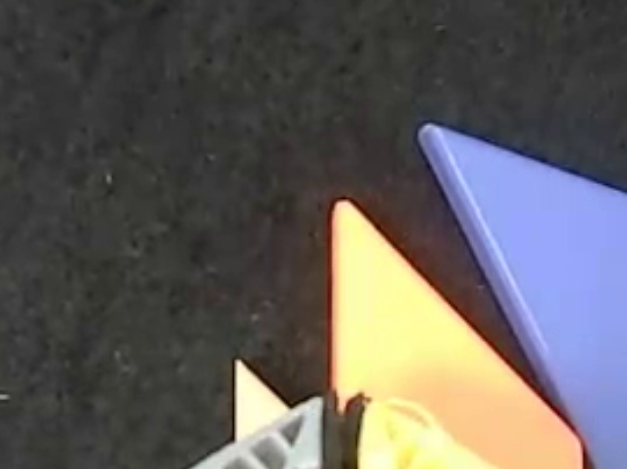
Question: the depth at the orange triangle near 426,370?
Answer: 14.5 cm.

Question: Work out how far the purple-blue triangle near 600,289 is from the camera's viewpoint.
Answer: 14.8 cm.

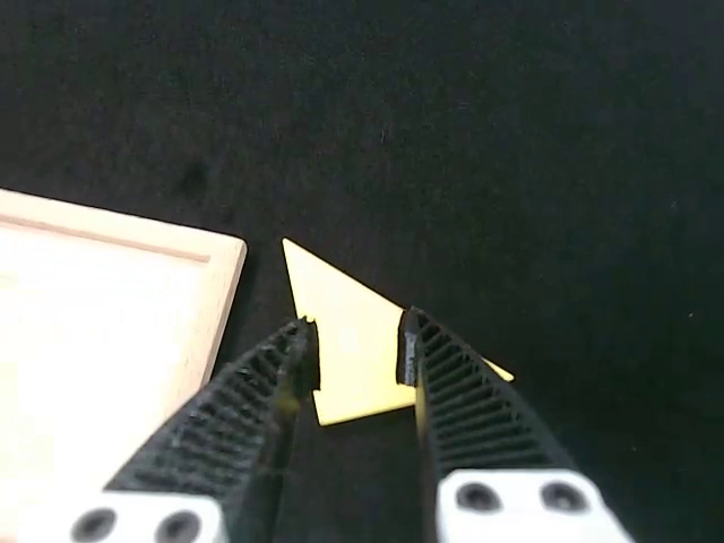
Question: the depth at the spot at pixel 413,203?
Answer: 21.2 cm.

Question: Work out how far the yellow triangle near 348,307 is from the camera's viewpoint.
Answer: 19.2 cm.

